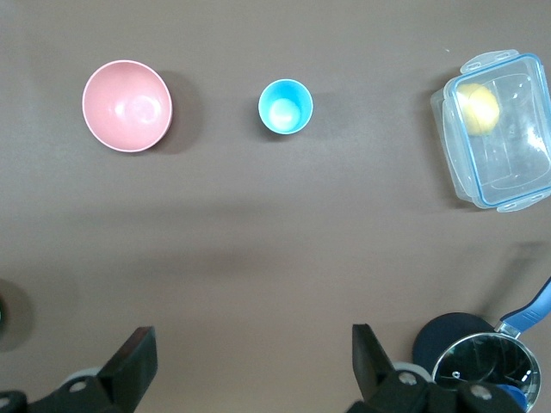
Tell me which of the spot at pixel (465, 140) and the polished pot at pixel (481, 366) sits nearer to the lens. the spot at pixel (465, 140)
Tell me which of the spot at pixel (519, 171) and the spot at pixel (103, 329) is more distant from the lens. the spot at pixel (103, 329)
Estimate depth: the pink bowl at pixel (126, 106). about 53.6 cm
Estimate how far from the lens the spot at pixel (324, 45) is. about 53.4 cm
